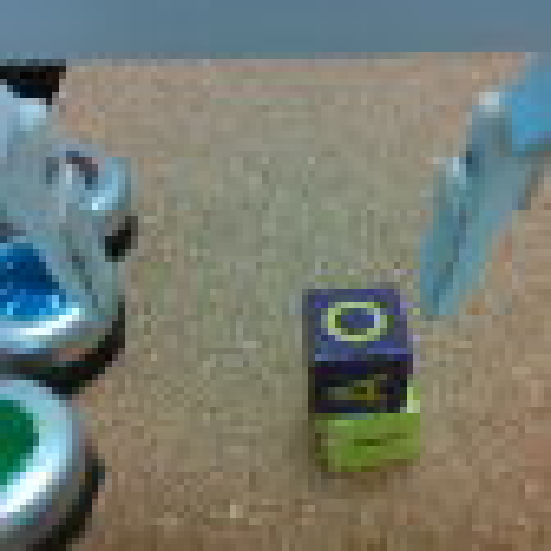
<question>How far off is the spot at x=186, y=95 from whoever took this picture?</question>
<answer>0.482 m.</answer>
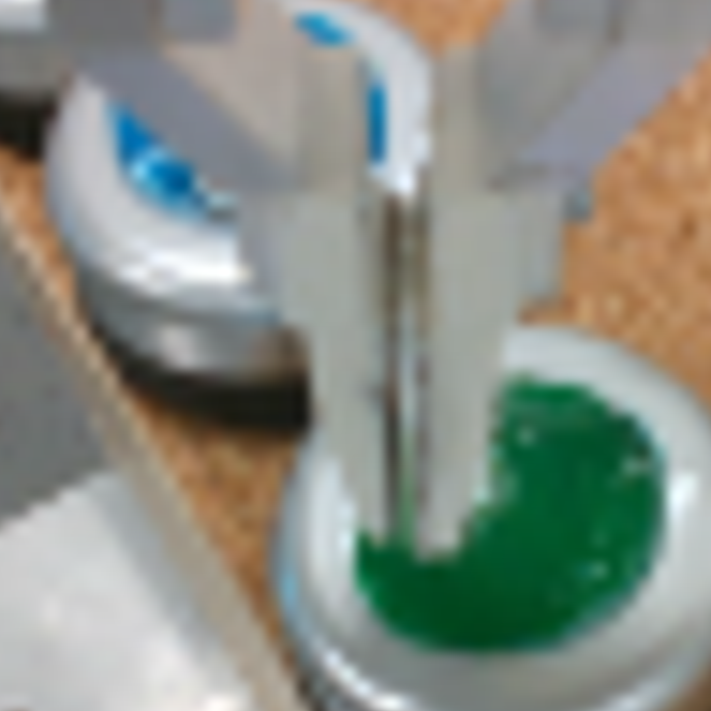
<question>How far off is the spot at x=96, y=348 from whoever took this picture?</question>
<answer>0.277 m.</answer>
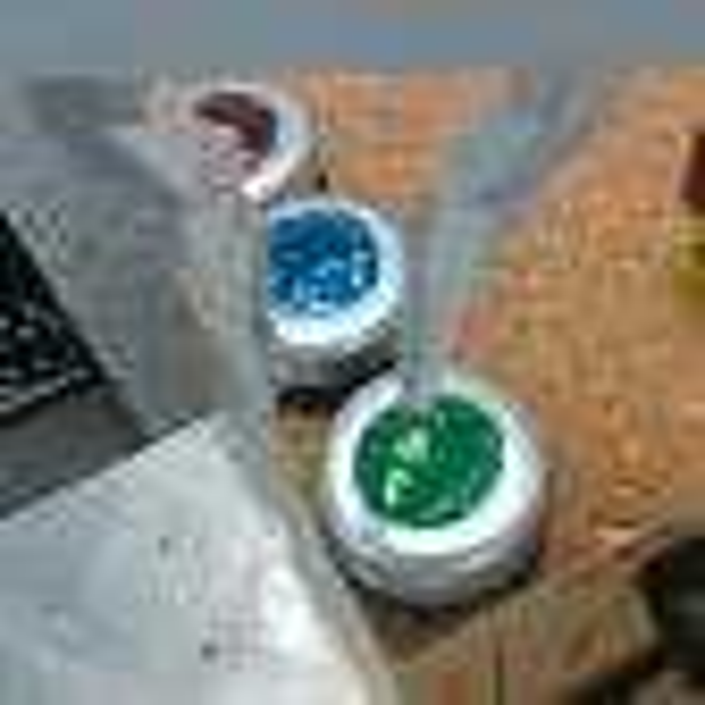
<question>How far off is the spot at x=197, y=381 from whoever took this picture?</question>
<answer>1.559 m.</answer>
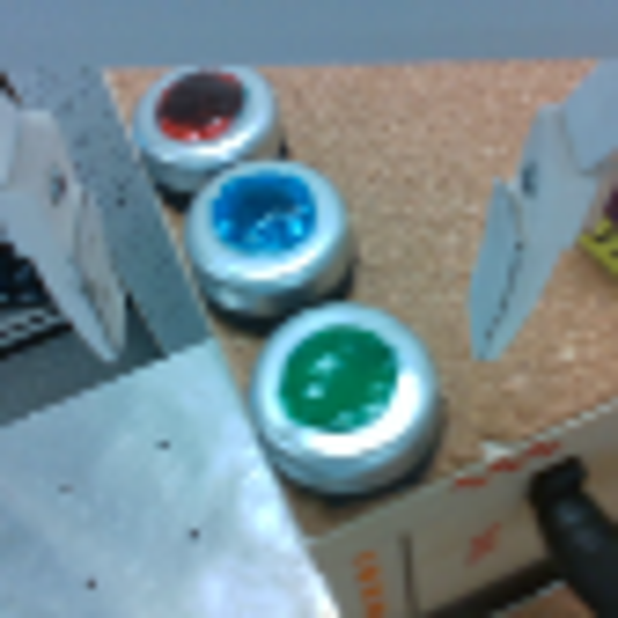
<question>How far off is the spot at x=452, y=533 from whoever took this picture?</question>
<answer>0.355 m.</answer>
